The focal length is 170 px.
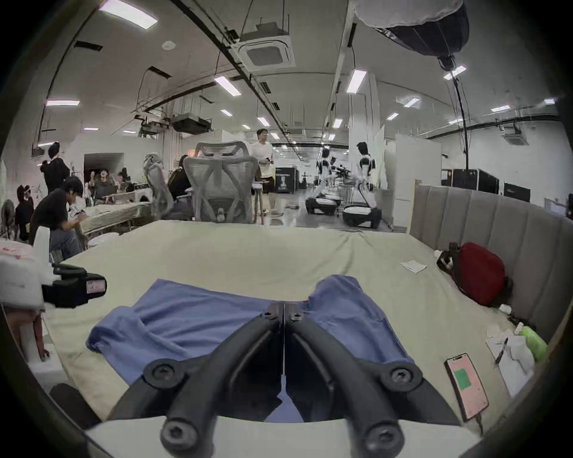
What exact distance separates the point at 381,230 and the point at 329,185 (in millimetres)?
1641

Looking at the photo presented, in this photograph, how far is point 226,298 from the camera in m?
0.395

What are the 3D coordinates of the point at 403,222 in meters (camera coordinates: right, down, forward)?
(2.144, -0.117, 2.647)

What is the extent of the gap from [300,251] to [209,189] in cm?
78.7

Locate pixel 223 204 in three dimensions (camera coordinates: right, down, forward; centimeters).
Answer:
(-45.3, -17.9, 116.1)

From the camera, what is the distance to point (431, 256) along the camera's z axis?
0.618 metres

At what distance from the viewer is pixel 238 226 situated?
1.059 m

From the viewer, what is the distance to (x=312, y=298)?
40.0cm

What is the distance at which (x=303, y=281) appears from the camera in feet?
1.632

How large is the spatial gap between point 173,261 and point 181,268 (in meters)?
0.083

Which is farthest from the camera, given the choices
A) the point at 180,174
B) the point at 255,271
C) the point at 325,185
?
the point at 325,185

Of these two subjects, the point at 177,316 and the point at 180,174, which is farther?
the point at 180,174

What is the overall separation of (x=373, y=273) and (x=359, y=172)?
2568 millimetres

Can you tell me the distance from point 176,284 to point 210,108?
7.963 meters

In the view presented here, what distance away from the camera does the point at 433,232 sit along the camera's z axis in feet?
2.283

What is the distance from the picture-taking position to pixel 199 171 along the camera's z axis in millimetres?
979

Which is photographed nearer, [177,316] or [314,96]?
[177,316]

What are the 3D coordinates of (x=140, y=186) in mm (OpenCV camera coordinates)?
(-2490, -722, 2118)

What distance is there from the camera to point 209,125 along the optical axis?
19.356 ft

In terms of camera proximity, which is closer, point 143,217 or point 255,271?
point 255,271

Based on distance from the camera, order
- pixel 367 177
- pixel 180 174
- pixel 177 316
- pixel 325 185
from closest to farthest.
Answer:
pixel 177 316, pixel 180 174, pixel 367 177, pixel 325 185

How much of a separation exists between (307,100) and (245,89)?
2.728m

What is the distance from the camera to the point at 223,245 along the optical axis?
746 millimetres
